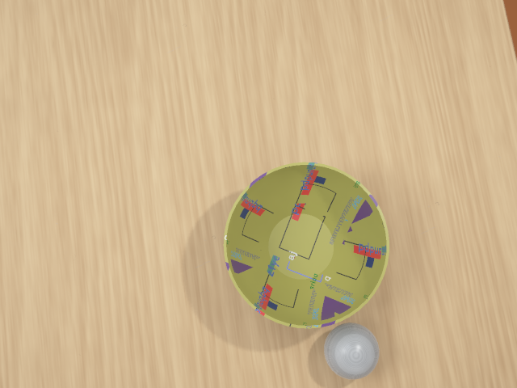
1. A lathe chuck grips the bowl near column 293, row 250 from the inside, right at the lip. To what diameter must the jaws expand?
Approx. 12.8 cm.
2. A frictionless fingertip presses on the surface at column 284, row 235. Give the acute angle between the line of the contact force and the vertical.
Approx. 0°.
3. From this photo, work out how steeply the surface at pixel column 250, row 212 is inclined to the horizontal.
Approx. 61°.
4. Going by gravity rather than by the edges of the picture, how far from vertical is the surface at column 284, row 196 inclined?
Approx. 36°.
